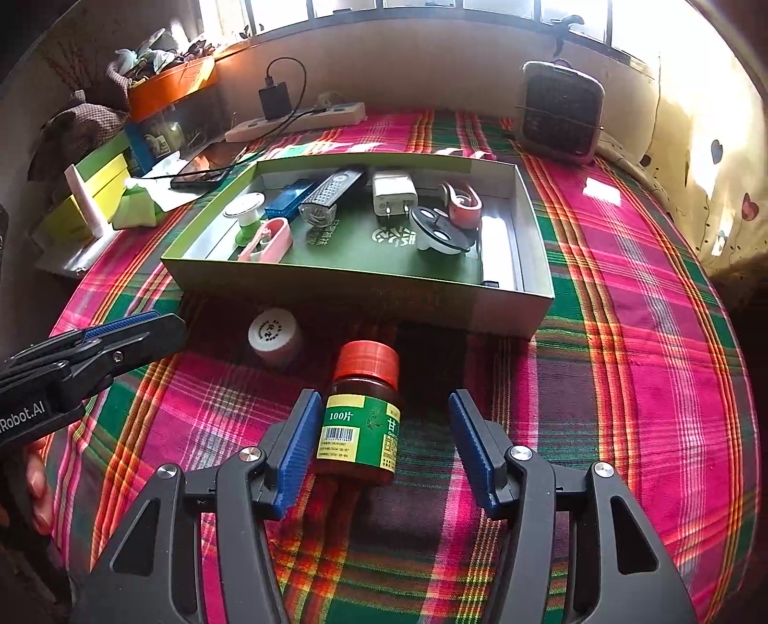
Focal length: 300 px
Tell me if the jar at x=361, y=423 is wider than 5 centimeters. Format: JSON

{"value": false}

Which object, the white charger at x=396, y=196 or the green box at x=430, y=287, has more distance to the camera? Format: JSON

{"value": "white charger"}

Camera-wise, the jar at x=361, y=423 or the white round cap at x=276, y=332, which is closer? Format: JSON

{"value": "jar"}

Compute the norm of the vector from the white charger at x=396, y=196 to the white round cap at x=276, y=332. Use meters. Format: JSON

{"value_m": 0.133}

